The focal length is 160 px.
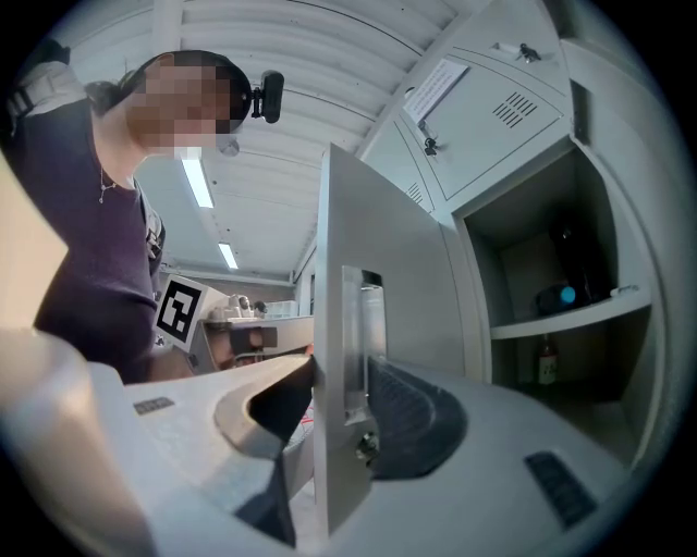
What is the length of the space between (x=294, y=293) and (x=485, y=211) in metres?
4.698

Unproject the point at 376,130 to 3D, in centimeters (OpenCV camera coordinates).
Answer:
(30.8, -129.5, 113.8)

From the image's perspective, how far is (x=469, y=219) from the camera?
25.1 cm

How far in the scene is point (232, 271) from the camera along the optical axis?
3.992 metres

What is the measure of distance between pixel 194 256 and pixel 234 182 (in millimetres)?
2824

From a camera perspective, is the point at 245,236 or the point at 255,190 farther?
the point at 245,236

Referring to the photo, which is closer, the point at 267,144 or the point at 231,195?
the point at 267,144

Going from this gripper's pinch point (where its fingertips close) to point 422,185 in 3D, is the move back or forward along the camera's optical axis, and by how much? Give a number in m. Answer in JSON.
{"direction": "forward", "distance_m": 0.219}

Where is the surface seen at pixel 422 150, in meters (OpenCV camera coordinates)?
(0.198, -0.311, 0.319)

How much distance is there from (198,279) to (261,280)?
1.848 meters

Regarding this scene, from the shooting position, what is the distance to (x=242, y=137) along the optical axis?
1.178m

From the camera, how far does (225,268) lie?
391.7 centimetres

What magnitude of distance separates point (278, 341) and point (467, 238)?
1.048ft

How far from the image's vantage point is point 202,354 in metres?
0.117

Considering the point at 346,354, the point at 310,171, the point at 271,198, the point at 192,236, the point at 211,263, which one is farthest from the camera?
the point at 211,263

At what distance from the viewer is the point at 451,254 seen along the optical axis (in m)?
0.256

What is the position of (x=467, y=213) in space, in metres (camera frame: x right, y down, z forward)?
(0.229, -0.116, 0.243)

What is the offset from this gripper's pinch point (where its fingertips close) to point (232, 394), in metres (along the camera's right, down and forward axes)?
(-0.032, -0.010, -0.061)

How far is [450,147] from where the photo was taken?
0.810 feet

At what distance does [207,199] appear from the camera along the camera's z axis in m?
1.444

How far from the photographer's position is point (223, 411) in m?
0.037

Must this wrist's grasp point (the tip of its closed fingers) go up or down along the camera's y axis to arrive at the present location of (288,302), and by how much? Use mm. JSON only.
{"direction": "down", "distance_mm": 584}

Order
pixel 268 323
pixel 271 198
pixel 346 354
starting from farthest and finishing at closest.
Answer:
pixel 271 198, pixel 268 323, pixel 346 354

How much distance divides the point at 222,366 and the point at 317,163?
199.7 centimetres

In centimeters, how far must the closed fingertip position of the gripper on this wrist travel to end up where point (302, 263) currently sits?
383.8

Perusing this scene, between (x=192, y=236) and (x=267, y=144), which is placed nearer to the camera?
(x=267, y=144)

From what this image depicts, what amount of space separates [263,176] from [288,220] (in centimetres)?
87.8
